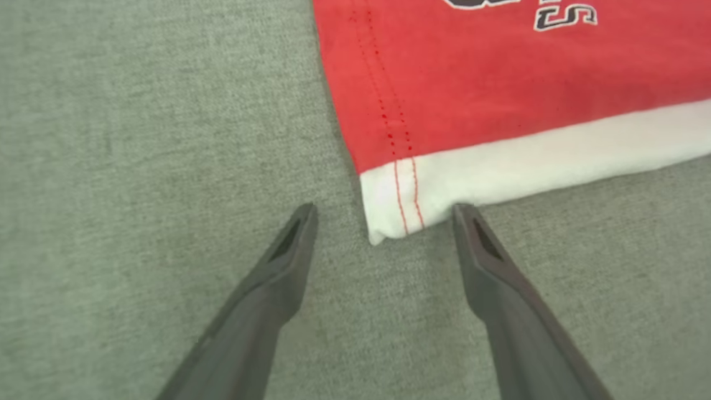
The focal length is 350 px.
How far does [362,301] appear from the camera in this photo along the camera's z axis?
0.10 meters

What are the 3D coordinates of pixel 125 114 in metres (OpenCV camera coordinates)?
(-0.062, -0.023, 0.097)

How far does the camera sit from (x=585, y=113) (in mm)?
106

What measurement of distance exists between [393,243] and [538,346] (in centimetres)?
4.5

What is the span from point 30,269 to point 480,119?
0.12m

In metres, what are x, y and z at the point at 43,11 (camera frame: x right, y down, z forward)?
(-0.092, -0.055, 0.101)

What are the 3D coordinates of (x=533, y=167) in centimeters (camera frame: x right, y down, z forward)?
(5.3, -1.0, 10.2)

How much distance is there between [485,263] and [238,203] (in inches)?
2.50

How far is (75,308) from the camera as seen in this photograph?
3.48 inches

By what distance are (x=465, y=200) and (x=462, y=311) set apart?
31mm

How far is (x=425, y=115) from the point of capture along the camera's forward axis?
0.10 metres

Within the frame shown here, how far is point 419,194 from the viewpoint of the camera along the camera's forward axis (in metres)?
0.09

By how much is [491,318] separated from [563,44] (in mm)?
92

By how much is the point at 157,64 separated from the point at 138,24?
1.5 centimetres

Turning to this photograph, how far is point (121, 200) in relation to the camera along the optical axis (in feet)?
0.30

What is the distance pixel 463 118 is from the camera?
0.323 ft

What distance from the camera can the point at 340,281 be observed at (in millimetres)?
95

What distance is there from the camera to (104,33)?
10.1 cm
